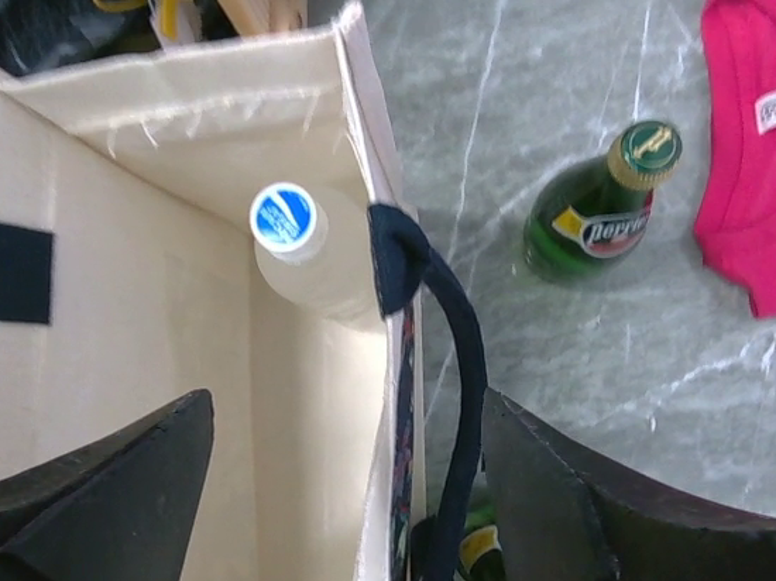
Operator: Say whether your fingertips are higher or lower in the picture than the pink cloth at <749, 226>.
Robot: In the picture, the fingertips appear lower than the pink cloth at <749, 226>.
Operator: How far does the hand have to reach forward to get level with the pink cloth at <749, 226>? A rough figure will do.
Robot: 23cm or so.
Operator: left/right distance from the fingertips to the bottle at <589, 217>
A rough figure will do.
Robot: Looks like 12cm right.
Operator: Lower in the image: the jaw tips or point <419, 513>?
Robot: Point <419, 513> is lower in the image.
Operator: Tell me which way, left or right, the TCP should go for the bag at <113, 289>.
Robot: Should be left.
